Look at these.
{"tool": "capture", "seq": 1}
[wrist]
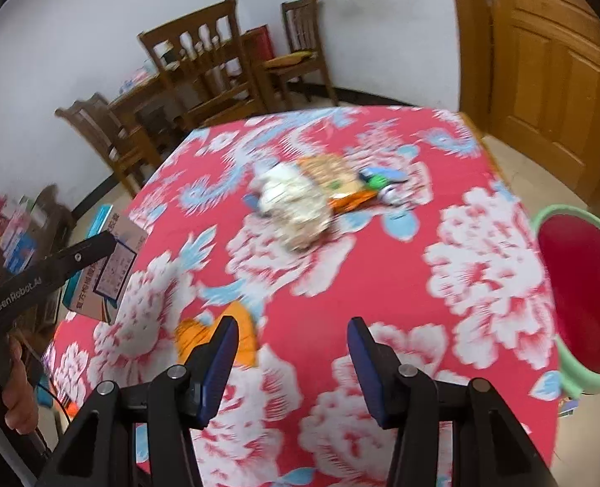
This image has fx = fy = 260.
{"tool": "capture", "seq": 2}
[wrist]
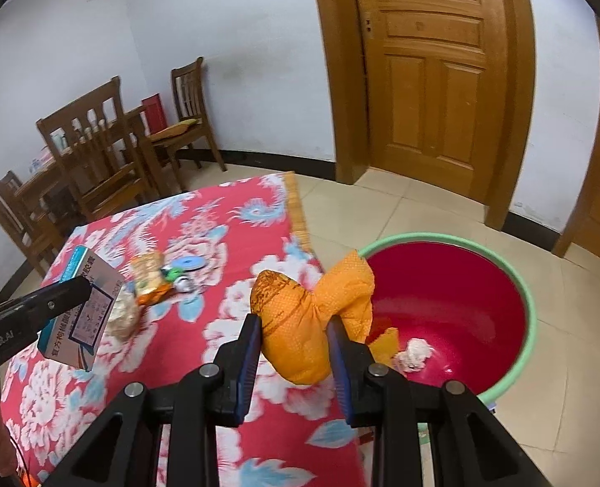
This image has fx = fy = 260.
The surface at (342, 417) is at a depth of 6 inches.
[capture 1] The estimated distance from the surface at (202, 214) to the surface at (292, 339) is 8 inches.
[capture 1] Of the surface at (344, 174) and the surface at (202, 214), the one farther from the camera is the surface at (202, 214).
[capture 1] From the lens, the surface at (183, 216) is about 12 inches away.
